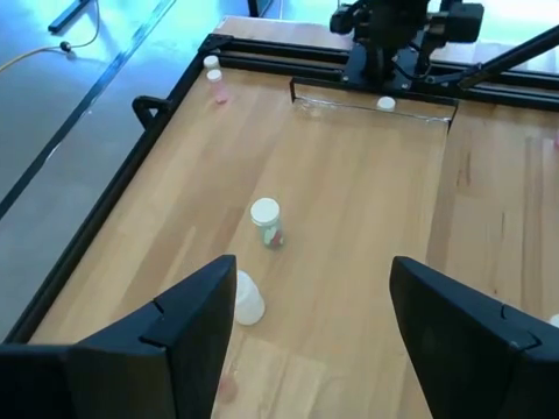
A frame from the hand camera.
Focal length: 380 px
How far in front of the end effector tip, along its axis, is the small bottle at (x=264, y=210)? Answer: 22.9 centimeters
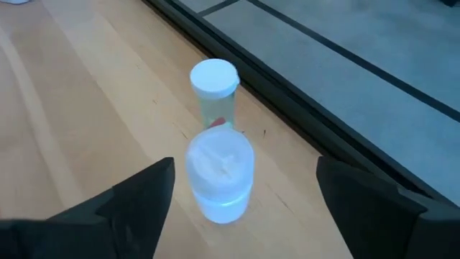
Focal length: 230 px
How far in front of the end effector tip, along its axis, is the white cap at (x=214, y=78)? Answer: 3.4 centimeters
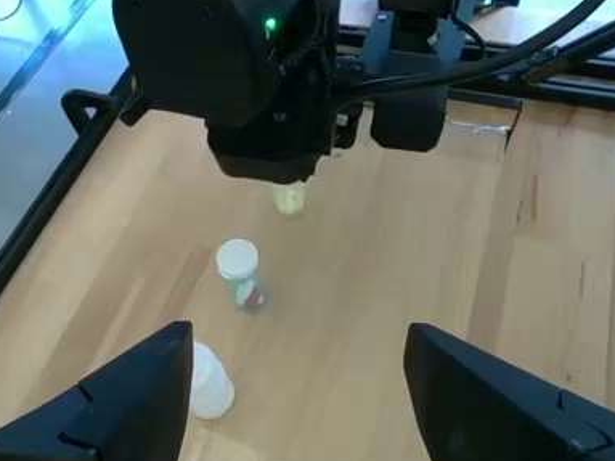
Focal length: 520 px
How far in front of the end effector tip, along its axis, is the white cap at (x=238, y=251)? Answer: 22.1 centimeters
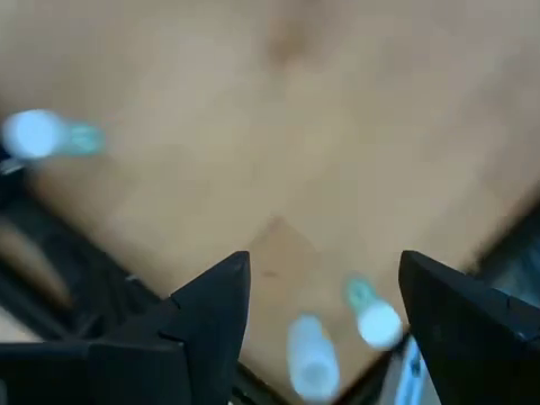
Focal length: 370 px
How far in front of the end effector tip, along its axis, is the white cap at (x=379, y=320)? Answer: 9.4 centimeters
